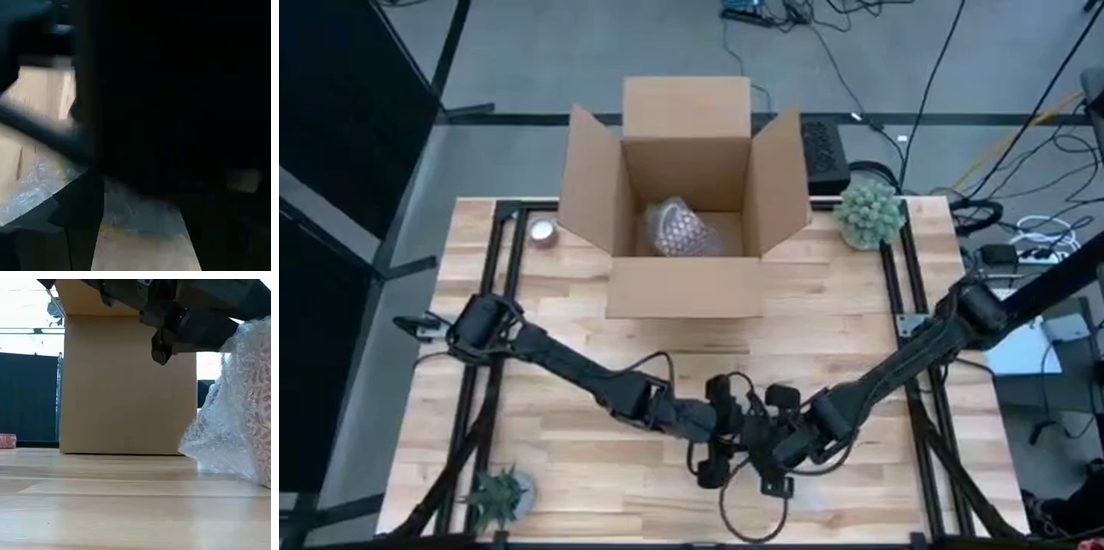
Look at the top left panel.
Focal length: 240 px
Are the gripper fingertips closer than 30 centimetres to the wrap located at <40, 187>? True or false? True
